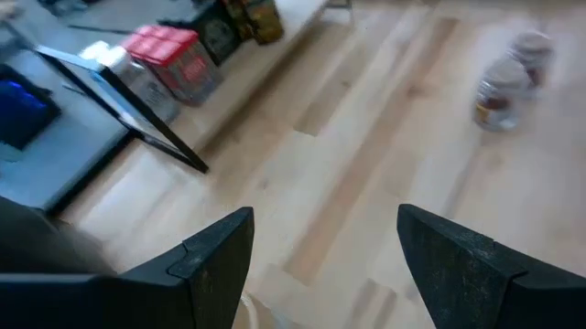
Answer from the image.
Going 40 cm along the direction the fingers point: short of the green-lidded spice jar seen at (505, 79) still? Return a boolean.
False
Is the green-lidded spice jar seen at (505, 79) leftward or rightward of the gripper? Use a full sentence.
The lateral correction needed for the green-lidded spice jar seen at (505, 79) is to the right.
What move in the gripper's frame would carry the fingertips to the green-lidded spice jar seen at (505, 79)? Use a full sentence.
The hand-frame displacement from the fingertips to the green-lidded spice jar seen at (505, 79) is 18.0 cm to the right, 4.0 cm up and 18.1 cm forward.
